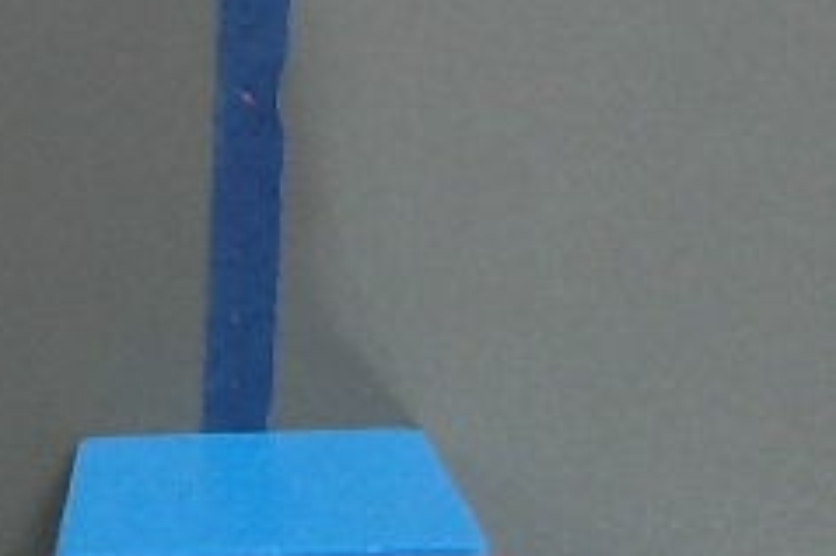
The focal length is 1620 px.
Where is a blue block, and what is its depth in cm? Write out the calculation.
Position in the image: (327, 494)
Opposite edges: (63, 513), (454, 487)
Apparent span = √((454 − 63)² + (513 − 487)²) = 392 px
Physical span ≈ 4.9 cm
Distance from the camera = focal length × physical span / apparent span = 1620 × 4.9 / 392 = 20.3 cm
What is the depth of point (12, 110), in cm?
22.6
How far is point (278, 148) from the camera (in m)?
0.23
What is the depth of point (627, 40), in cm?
22.7
